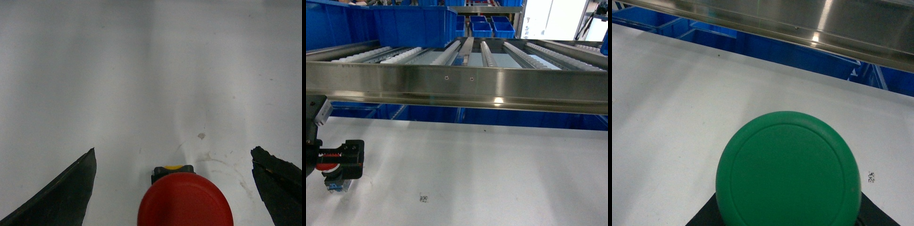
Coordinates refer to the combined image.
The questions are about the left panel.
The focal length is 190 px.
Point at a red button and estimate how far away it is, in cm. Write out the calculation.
Pixel: (185, 200)
Edges: (142, 199), (225, 199)
Apparent span = 225 − 142 = 83 px
Actual span ≈ 3.4 cm
Depth = focal length × actual span / apparent span = 190 × 3.4 / 83 = 7.8 cm
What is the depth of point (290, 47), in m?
0.17
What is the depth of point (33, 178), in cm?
14.6
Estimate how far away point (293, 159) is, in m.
0.14
